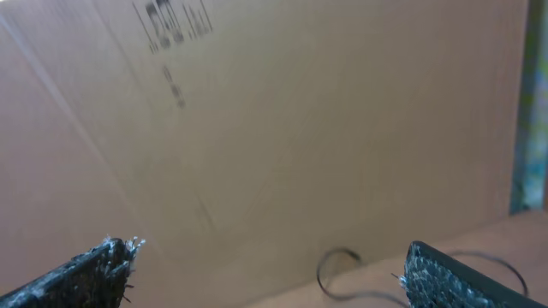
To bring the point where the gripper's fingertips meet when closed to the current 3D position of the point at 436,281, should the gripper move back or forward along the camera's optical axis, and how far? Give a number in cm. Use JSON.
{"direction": "back", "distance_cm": 1.8}

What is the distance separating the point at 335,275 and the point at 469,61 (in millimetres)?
550

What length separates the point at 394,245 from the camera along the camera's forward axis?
675 mm

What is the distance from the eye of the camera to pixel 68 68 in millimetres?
460

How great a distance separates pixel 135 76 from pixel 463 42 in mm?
582

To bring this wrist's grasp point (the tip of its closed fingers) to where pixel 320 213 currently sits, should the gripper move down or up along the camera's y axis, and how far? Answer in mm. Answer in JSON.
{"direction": "down", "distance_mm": 100}

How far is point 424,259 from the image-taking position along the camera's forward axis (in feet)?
0.273

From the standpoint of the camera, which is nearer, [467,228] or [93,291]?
[93,291]

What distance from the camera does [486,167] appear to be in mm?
609

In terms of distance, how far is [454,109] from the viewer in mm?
546

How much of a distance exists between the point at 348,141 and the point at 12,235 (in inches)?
28.10

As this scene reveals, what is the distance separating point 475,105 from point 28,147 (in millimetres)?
855

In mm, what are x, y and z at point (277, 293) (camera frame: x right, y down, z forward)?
(16, 357, 700)

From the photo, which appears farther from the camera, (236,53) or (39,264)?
(39,264)

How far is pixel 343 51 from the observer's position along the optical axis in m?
0.484

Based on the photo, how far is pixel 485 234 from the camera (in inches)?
25.46

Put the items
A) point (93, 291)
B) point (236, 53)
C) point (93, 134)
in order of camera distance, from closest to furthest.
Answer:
point (93, 291) < point (236, 53) < point (93, 134)

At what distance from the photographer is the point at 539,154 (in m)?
0.614

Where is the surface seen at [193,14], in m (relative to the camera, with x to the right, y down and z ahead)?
(-0.126, -0.223, 0.444)

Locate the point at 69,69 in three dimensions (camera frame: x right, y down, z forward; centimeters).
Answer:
(-33.8, -13.9, 46.1)

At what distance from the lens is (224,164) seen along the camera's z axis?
55.1cm

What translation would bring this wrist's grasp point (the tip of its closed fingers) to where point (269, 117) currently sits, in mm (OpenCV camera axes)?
(-4, -101, 427)

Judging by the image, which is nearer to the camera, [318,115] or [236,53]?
[236,53]

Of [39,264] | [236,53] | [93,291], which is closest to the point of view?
[93,291]

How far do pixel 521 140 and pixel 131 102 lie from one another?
809 mm

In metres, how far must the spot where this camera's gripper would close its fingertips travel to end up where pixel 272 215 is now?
0.523

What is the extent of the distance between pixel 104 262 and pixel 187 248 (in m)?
0.591
